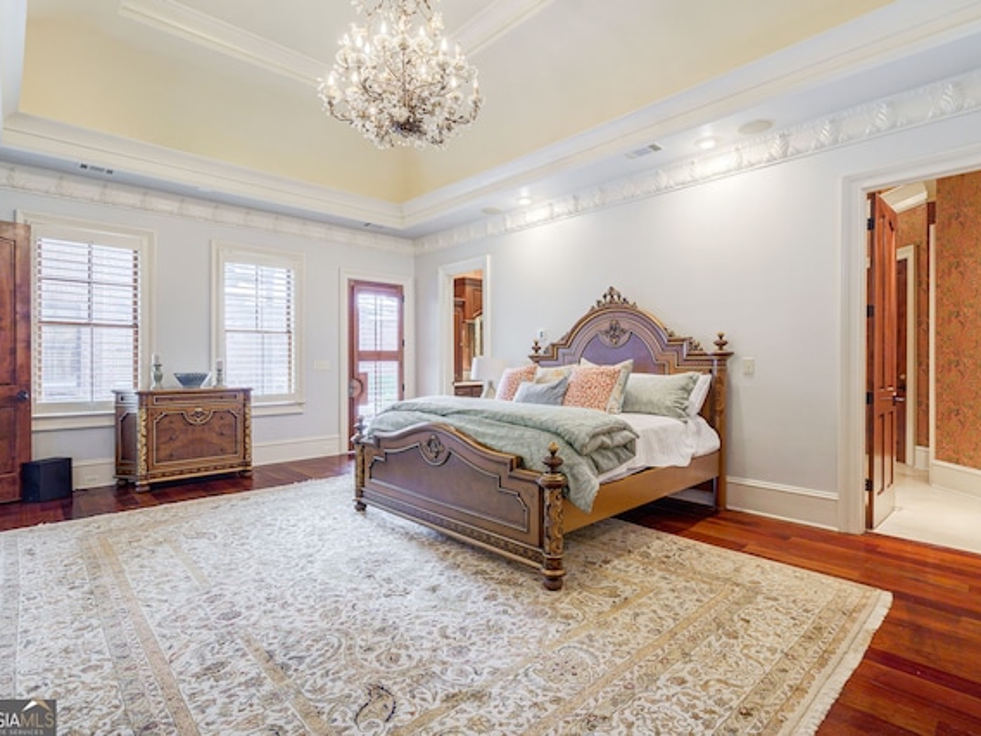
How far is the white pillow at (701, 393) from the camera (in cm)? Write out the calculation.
Opposite edges: (707, 373), (690, 417)
True span ≈ 36.8 cm
Span in the image = √((707 − 690)² + (417 − 373)²) = 47 px
Focal length ≈ 510 px
Depth = focal length × true span ÷ span in the image = 510 × 36.8 ÷ 47 = 399.3 cm
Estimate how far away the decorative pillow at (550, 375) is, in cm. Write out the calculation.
Opposite edges: (534, 375), (570, 374)
True span ≈ 31.5 cm
Span in the image = √((570 − 534)² + (375 − 374)²) = 36 px
Depth = focal length × true span ÷ span in the image = 510 × 31.5 ÷ 36 = 446.2 cm
